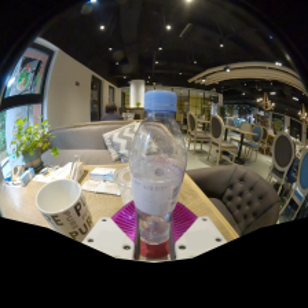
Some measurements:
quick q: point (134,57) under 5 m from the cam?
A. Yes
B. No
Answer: A. Yes
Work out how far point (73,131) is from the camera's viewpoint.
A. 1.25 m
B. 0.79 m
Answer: A. 1.25 m
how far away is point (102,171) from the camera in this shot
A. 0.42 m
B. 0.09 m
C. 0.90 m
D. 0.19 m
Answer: A. 0.42 m
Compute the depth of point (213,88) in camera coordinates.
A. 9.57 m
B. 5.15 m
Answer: B. 5.15 m
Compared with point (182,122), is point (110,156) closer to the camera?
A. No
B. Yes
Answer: B. Yes
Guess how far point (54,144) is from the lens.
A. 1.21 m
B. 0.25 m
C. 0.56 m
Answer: A. 1.21 m
